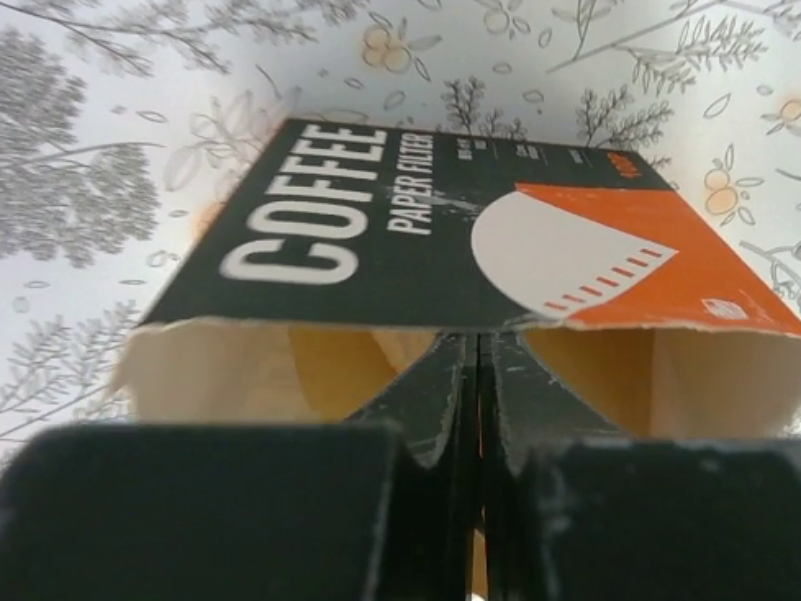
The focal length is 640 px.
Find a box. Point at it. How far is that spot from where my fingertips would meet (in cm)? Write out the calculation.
Where the fingertips would meet: at (479, 314), depth ≈ 14.9 cm
Box: at (364, 243), depth ≈ 14.6 cm
Ahead = object depth - fingertip depth = 14.6 - 14.9 = -0.3 cm
Right of the fingertips ≈ -2.6 cm
Down from the fingertips ≈ -1.7 cm
Total distance = sqrt(ahead^2 + right^2 + down^2) = sqrt((-0.3)^2 + (-2.6)^2 + (-1.7)^2) = 3.1 cm
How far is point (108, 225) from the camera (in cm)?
24.0
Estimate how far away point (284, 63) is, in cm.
22.0
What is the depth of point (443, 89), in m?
0.23
